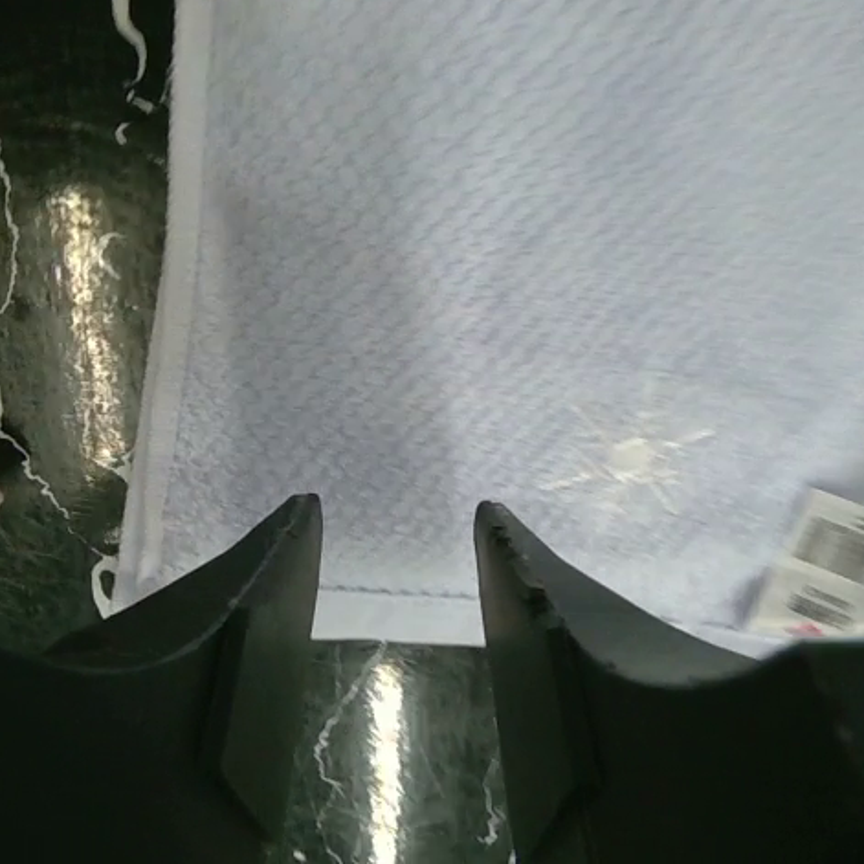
How far to the left or right of where the gripper is pointing is the towel at 613,259 in m? Roughly is fine.
Relative to the jaws, the side-to-side position of the towel at 613,259 is 0.05 meters right.
is the gripper right of the white care label
no
Robot self-check: advance 0.1 meters in gripper direction; still short of the towel at 613,259?
no
